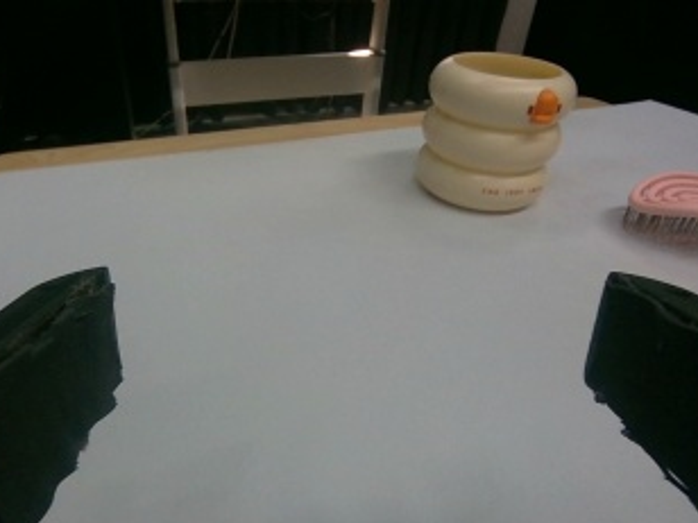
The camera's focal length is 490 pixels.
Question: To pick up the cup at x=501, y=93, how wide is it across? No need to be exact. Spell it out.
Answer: ten centimetres

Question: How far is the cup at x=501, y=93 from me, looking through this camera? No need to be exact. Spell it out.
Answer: thirty-three centimetres

